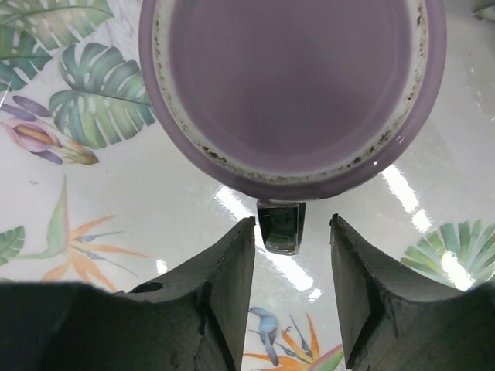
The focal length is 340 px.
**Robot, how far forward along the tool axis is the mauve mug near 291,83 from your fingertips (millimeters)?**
14 mm

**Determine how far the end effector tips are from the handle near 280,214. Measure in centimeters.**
1.4 cm

